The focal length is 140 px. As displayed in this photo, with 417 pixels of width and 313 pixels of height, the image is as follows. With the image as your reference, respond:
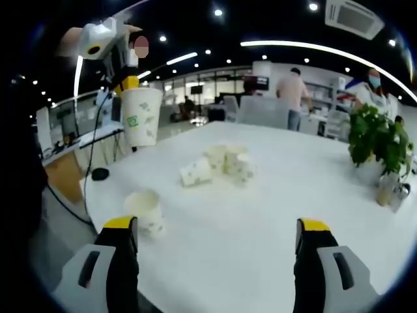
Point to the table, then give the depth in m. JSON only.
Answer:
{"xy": [260, 215], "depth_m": 0.274}

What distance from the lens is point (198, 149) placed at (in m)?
0.64

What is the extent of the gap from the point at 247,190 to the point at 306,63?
5.38 metres

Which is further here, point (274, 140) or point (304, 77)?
point (304, 77)

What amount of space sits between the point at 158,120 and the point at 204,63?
5935 millimetres

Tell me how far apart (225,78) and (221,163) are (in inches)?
224.20

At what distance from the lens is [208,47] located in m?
3.48

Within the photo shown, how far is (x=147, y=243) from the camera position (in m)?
0.21

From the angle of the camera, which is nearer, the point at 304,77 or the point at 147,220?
the point at 147,220

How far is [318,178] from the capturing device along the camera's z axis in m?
0.38

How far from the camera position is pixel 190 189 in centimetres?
36.9

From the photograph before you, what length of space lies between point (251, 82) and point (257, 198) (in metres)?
2.97

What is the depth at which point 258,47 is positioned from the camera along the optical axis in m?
3.23

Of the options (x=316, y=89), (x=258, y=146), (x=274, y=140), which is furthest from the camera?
(x=316, y=89)

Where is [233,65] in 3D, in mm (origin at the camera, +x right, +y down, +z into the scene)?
(739, -3792, 4672)

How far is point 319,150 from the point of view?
594mm

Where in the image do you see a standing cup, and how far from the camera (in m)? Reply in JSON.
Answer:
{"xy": [146, 212], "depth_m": 0.189}

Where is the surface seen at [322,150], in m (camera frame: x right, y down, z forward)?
(0.597, -0.047, 0.605)

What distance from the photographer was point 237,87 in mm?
4970
